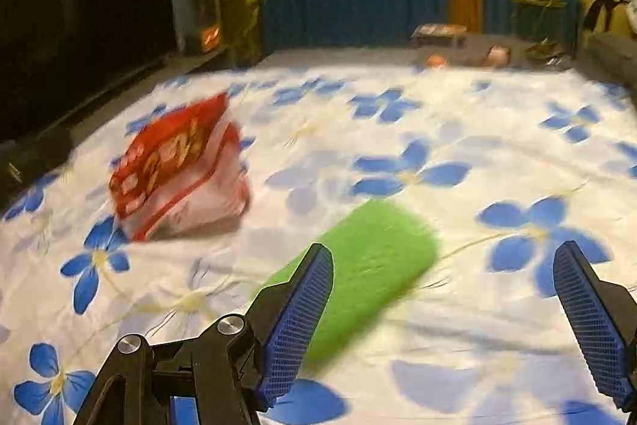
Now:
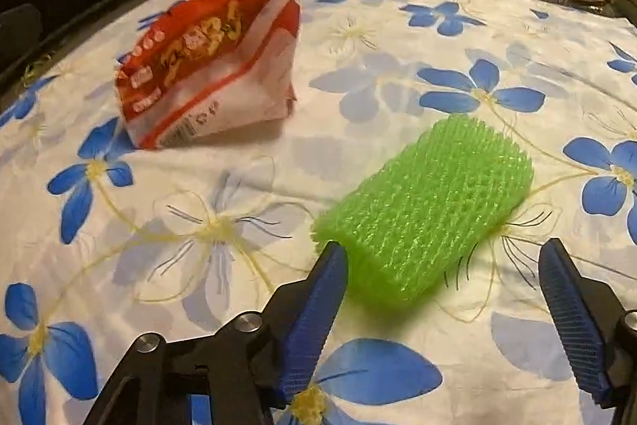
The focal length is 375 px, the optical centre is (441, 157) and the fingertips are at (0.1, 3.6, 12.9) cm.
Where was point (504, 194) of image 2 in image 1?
[408, 264]
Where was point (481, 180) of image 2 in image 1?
[384, 256]
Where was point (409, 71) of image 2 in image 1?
[347, 162]
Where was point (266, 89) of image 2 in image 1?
[223, 193]
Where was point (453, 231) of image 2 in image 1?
[354, 296]
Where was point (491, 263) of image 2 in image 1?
[396, 320]
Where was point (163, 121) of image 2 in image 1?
[150, 219]
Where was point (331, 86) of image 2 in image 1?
[281, 183]
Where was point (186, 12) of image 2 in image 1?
[159, 130]
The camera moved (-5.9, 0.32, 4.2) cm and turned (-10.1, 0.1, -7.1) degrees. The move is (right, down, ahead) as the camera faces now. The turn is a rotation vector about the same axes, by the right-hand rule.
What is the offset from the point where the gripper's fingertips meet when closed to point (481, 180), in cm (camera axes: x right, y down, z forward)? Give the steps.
Match in image 1: (384, 256)
Lens distortion: small
With the camera's turn undone = (384, 256) rotated by (10.1, -0.1, 7.1) degrees = (378, 180)
Shift in x = 378 - 481 = -103 px
Pixels from centre = 378 - 441 = -63 px
Depth = (focal length * move right - pixels from centre * move ahead) / shift = (375 * (-5.9) - (-63) * 4.2) / (-103) = (-2212.5 - (-264.6)) / (-103) = -1947.9 / (-103) = 18.9 cm
Right of the camera = (x - centre x) * depth / focal length = (481 - 441) * 18.9 / 375 = 2.0 cm
Down from the camera = (y - centre y) * depth / focal length = (180 - 157) * 18.9 / 375 = 1.2 cm
Offset = (right, down, depth) - fingertips = (2.0, 1.2, 18.9) - (0.1, 3.6, 12.9) = (1.9, -2.4, 6.0) cm
Between the fingers? no
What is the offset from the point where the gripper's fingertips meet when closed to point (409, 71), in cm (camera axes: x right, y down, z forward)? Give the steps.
Match in image 1: (347, 162)
Lens distortion: small
With the camera's turn undone = (347, 162) rotated by (10.1, -0.1, 7.1) degrees = (349, 84)
Shift in x = 349 - 409 = -60 px
Pixels from centre = 349 - 441 = -92 px
Depth = (focal length * move right - pixels from centre * move ahead) / shift = (375 * (-5.9) - (-92) * 4.2) / (-60) = (-2212.5 - (-386.4)) / (-60) = -1826.1 / (-60) = 30.4 cm
Right of the camera: about -2.6 cm
Down from the camera: about -7.1 cm
Offset = (right, down, depth) - fingertips = (-2.6, -7.1, 30.4) - (0.1, 3.6, 12.9) = (-2.7, -10.7, 17.5) cm
Between the fingers? no
